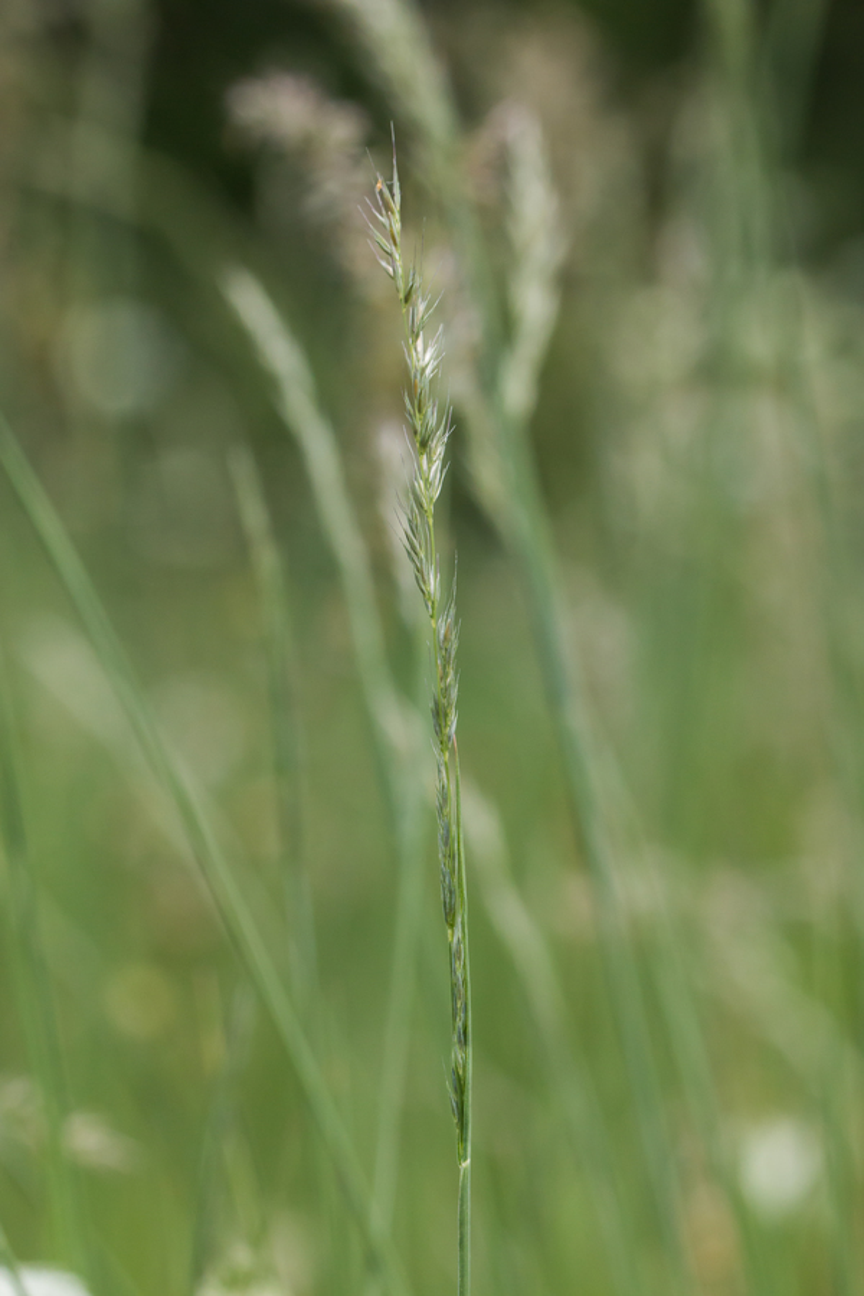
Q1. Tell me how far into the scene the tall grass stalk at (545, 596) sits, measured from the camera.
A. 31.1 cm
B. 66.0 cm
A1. A

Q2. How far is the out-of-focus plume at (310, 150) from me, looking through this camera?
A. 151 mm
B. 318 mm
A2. B

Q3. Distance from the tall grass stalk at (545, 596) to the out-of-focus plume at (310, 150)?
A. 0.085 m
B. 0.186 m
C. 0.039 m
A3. A

